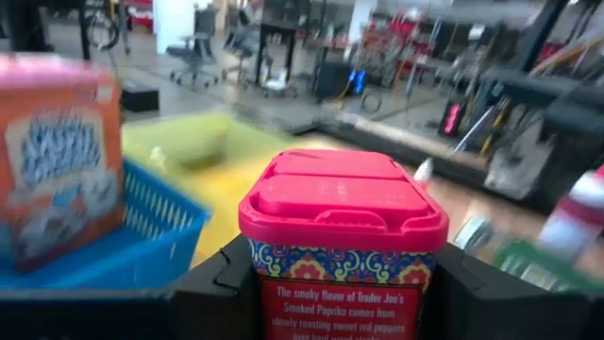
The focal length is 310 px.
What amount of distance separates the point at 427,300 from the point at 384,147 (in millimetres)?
470

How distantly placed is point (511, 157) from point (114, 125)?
0.54 m

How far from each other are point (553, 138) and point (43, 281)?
52.0 centimetres

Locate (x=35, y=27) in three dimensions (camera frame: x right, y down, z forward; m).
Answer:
(-2.092, -1.128, 2.349)

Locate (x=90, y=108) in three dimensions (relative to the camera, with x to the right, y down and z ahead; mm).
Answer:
(-137, -41, 193)

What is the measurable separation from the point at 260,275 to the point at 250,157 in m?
0.29

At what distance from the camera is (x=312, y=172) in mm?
85

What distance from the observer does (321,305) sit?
69 millimetres

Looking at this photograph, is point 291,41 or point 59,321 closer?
point 59,321

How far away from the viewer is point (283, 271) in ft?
0.22

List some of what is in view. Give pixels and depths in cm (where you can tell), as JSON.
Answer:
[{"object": "tin", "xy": [342, 235], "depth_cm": 6.3}, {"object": "orange box", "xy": [58, 155], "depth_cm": 18.6}, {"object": "blue bin", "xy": [142, 235]}]

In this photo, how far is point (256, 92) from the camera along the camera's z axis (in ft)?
13.11

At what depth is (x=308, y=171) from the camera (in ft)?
0.28

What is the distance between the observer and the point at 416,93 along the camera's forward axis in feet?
13.49

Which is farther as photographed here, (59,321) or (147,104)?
(147,104)

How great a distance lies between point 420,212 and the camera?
0.07 meters

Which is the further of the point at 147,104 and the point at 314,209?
the point at 147,104

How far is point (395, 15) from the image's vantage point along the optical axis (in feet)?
12.36
